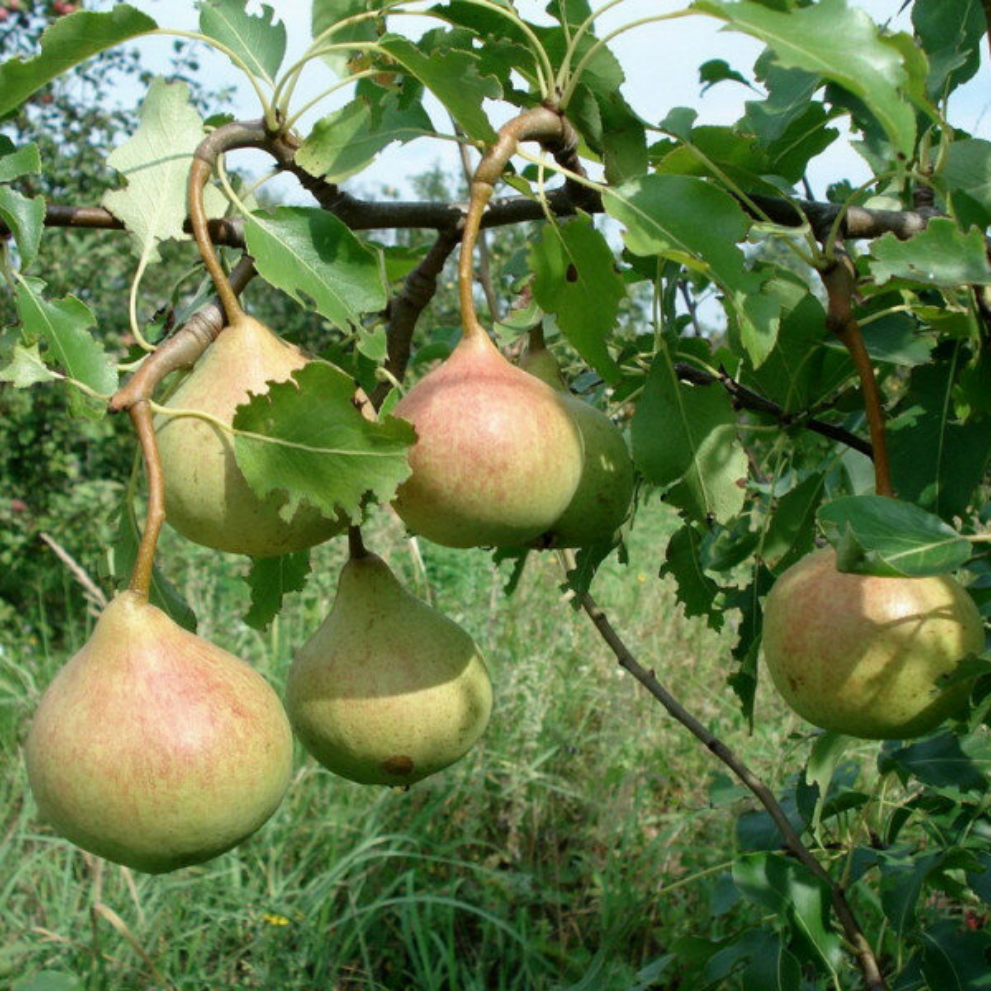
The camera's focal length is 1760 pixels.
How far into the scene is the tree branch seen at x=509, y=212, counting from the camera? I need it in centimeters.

Approx. 57.0 centimeters.

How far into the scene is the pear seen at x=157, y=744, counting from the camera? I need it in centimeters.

Approx. 42.8 centimeters.

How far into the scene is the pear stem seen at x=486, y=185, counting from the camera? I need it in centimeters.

Approx. 46.5 centimeters.

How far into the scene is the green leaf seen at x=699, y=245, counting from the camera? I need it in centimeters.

Approx. 47.3 centimeters.

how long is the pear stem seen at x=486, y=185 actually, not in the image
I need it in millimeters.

Approx. 67 millimeters.

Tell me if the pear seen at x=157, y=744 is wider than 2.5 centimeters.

Yep.

